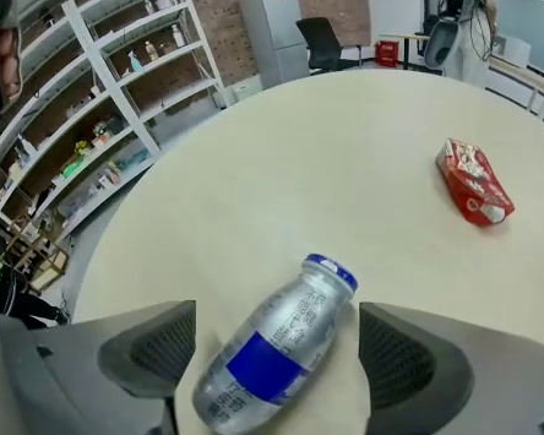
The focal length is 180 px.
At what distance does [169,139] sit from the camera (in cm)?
216.6

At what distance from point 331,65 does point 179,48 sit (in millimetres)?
1643

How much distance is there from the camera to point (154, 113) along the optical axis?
1.64 m

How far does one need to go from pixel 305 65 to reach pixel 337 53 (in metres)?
0.81

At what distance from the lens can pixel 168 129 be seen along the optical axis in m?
2.31

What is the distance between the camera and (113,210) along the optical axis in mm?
1836

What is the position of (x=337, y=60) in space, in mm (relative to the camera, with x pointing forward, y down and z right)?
(1608, -1712, 720)

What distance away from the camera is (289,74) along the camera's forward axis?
2.18 metres

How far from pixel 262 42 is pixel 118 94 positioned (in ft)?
6.12

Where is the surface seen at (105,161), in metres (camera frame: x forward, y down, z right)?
(1.952, -0.750, -2.236)

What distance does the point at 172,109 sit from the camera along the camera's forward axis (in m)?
2.20

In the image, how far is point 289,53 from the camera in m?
1.97

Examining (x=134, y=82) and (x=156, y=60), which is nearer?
(x=156, y=60)

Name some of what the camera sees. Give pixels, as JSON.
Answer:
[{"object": "bottle", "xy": [271, 369]}, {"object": "wrapper", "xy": [473, 183]}]

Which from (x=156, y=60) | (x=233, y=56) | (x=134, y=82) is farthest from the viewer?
(x=233, y=56)

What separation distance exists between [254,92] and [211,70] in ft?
2.55

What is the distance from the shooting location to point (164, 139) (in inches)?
86.94

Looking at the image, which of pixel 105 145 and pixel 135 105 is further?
pixel 135 105
